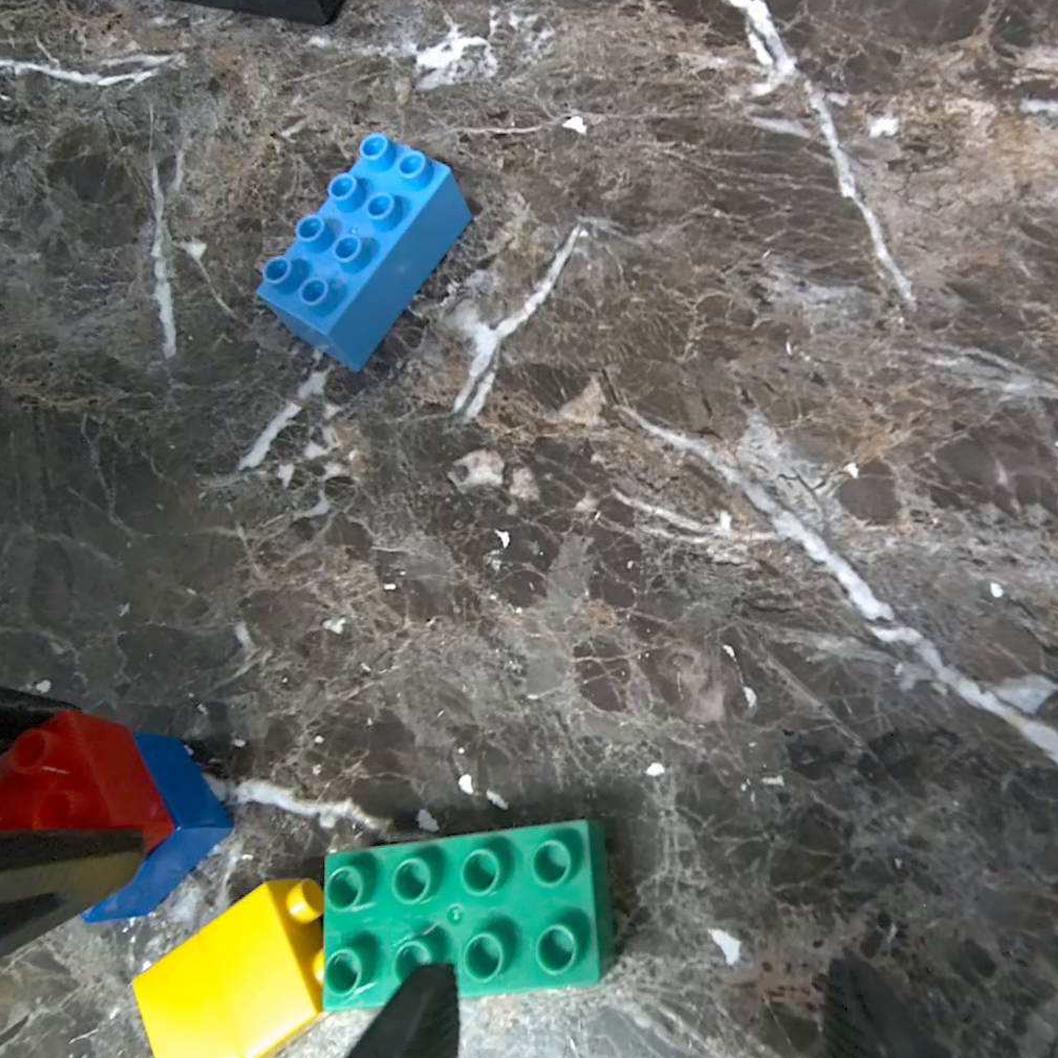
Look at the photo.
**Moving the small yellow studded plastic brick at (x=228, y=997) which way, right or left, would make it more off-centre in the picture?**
left

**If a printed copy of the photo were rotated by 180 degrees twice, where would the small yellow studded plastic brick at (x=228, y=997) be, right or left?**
left

